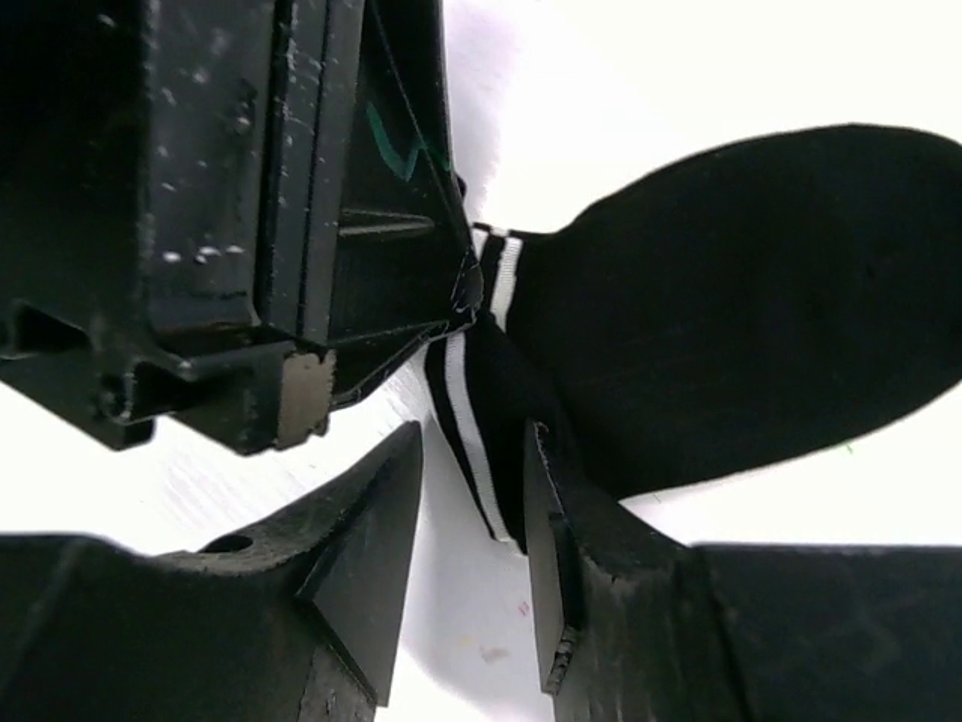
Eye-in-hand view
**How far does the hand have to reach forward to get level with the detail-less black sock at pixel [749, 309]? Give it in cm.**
~2.2 cm.

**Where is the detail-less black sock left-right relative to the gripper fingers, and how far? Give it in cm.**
Right 6.9 cm.

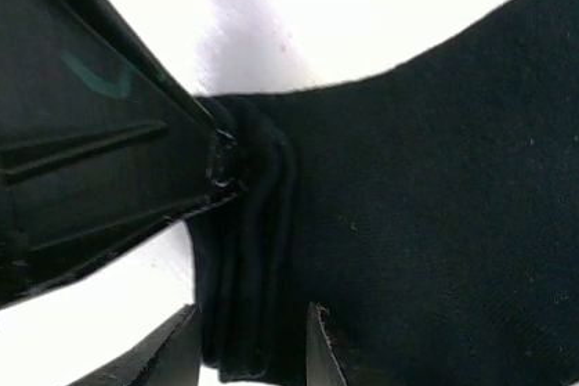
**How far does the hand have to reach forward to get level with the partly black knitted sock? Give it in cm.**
~1.3 cm.

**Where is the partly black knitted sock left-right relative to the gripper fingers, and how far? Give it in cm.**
Right 6.0 cm.

